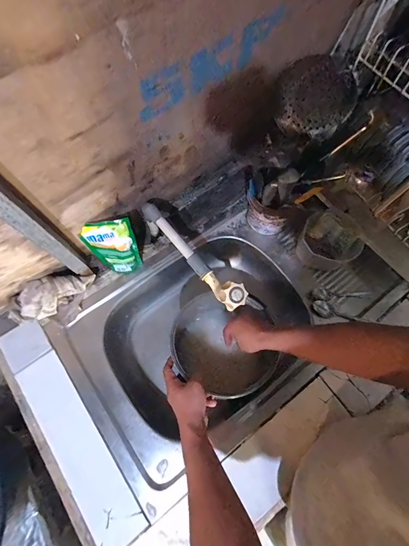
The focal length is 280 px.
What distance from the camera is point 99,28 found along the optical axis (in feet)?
1.003

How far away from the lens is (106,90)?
1.211ft

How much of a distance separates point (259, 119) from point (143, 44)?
31.1 centimetres

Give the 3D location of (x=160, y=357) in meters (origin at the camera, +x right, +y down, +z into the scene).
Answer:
(-0.120, 0.229, 0.752)

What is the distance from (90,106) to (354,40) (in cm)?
61.7

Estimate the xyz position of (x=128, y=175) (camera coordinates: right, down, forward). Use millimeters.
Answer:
(-150, -192, 546)

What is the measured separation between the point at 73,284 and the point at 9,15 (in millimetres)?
499

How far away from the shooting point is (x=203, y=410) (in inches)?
19.37

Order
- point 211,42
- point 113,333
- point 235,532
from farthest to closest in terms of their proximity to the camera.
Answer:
point 113,333, point 211,42, point 235,532

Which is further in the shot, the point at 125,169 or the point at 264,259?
the point at 264,259

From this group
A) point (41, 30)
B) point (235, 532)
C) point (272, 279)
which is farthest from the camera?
point (272, 279)

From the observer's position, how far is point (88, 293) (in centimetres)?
69.2

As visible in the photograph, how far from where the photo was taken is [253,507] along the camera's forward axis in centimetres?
53.4

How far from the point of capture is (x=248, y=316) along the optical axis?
2.112ft

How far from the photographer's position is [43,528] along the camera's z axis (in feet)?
2.161

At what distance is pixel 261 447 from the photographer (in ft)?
1.884

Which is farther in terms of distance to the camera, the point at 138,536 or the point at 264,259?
the point at 264,259

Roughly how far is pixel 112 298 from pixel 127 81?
463 mm

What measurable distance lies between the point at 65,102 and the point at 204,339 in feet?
1.820

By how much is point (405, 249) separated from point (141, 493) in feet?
2.555

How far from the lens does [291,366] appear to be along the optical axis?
62.9 cm

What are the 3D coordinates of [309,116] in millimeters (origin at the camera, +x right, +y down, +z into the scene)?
(213, -316, 560)
